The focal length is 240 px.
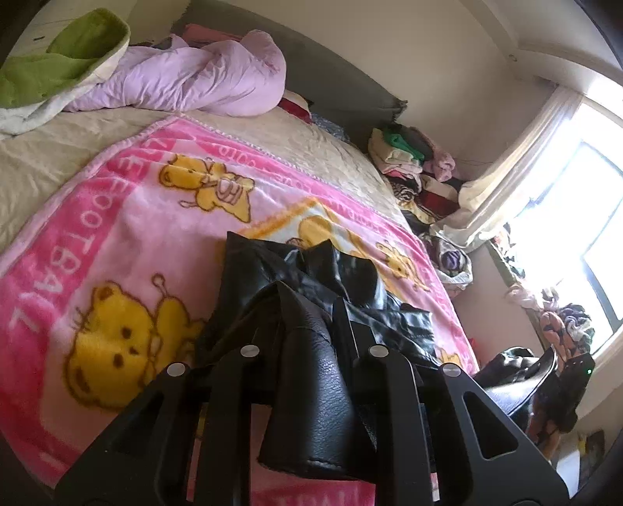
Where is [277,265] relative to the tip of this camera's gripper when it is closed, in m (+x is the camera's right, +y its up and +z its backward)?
(-0.046, 0.011, -0.197)

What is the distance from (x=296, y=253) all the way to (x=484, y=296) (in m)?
1.90

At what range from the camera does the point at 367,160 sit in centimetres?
170.7

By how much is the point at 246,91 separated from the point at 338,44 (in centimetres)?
150.3

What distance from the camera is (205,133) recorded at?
57.2 centimetres

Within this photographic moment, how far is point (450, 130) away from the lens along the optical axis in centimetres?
210.0

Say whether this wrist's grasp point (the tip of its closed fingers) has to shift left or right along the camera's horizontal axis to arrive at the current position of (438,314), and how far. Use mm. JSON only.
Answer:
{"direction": "right", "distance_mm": 372}

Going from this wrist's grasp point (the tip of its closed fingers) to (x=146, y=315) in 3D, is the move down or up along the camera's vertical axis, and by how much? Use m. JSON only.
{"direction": "down", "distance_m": 0.041}

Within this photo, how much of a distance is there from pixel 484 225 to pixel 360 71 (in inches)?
68.03

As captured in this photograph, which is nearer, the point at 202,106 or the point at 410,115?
the point at 202,106

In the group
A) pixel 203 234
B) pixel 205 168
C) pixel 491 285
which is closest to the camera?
pixel 203 234

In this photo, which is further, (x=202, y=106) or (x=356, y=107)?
(x=356, y=107)

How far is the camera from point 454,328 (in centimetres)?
61.0

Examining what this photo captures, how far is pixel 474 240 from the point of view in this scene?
5.717 feet

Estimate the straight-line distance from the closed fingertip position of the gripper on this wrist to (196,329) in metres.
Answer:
0.19

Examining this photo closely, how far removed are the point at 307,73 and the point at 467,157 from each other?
1.86m

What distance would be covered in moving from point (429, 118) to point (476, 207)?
3.533 feet

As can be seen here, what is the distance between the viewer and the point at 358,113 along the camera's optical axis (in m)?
1.81

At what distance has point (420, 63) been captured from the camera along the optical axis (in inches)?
63.93

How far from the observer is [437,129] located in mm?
2103

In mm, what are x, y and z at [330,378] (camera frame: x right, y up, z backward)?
(6, -41, -67)

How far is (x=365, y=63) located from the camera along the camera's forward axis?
1.66 metres

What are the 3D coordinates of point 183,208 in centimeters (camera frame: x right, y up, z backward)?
(-21.5, 6.8, -36.2)

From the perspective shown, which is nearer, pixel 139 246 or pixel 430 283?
pixel 139 246

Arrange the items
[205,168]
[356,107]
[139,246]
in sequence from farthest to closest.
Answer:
[356,107]
[205,168]
[139,246]

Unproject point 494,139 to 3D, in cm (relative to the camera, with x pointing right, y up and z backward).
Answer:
(193.2, 113.9, -177.6)

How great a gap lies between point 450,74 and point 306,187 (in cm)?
237.9
